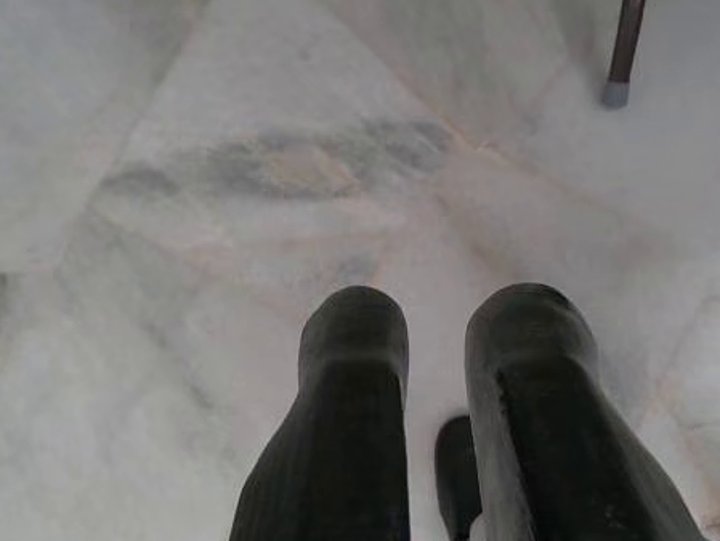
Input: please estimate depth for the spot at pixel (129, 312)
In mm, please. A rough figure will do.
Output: 681 mm
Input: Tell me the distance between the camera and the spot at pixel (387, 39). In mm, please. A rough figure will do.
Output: 683 mm
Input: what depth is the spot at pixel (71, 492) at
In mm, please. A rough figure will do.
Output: 664 mm
